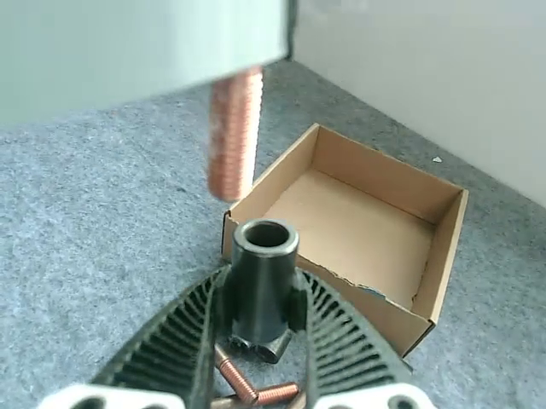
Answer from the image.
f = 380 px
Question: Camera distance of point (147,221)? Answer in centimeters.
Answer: 31.6

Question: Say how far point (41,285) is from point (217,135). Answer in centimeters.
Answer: 25.2

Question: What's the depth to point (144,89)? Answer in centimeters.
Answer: 4.3

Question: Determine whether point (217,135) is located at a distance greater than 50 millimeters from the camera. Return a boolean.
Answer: true

